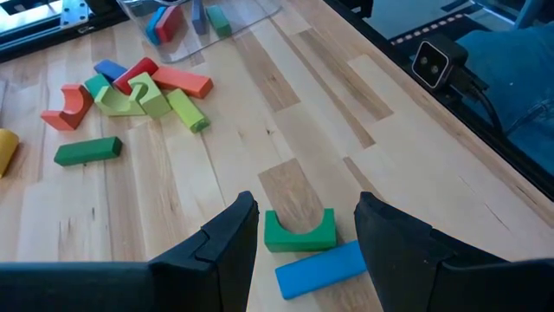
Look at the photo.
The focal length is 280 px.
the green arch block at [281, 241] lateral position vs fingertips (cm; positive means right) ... -1
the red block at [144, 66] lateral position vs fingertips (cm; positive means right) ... -20
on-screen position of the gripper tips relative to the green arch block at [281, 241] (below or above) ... above
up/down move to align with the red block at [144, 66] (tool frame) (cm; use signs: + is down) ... -4
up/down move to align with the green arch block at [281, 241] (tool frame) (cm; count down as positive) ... 9
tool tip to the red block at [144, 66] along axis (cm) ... 32
